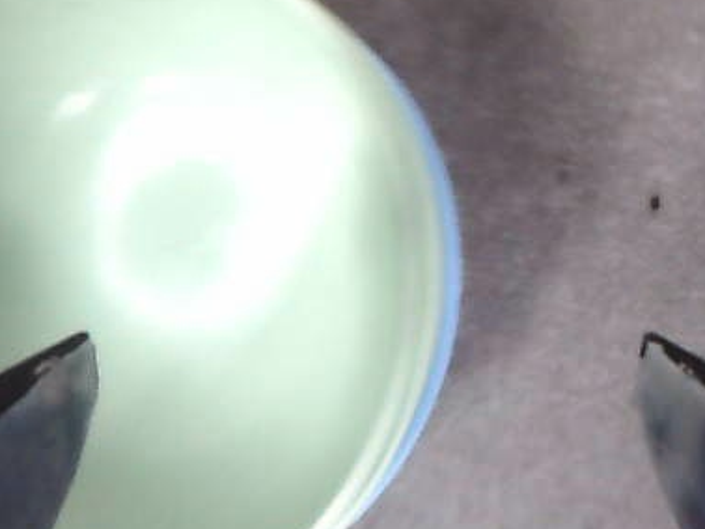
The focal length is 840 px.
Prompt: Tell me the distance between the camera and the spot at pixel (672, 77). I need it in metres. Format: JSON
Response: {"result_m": 0.213}

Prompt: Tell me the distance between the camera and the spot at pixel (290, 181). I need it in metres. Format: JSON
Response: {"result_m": 0.233}

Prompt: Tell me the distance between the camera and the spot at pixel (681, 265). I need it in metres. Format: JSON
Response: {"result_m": 0.212}

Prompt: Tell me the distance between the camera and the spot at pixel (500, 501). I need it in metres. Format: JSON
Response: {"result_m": 0.226}

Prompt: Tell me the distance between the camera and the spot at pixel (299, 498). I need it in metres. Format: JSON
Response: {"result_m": 0.183}

